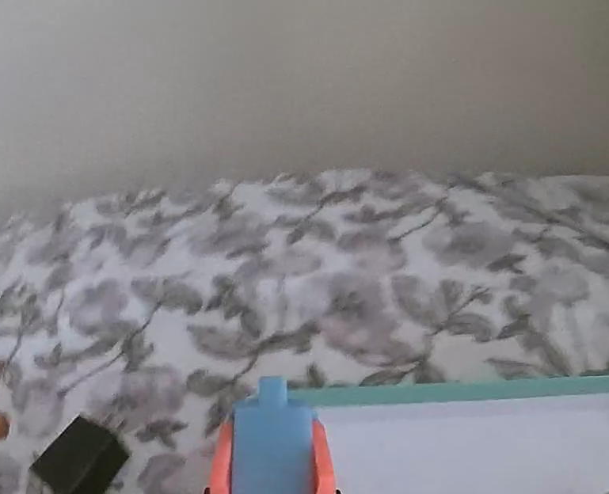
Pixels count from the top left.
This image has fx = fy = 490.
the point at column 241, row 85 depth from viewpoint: 0.503 m
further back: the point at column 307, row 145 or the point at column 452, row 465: the point at column 307, row 145
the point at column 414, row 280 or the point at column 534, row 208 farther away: the point at column 534, row 208
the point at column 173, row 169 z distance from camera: 0.549 m
